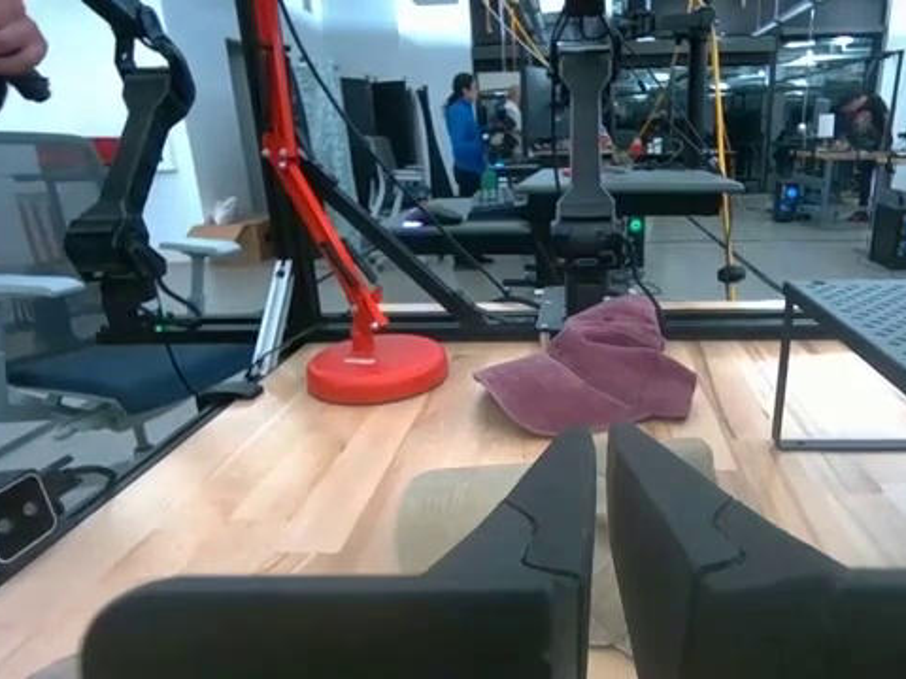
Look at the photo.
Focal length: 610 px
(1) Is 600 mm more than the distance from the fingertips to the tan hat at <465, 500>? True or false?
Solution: True.
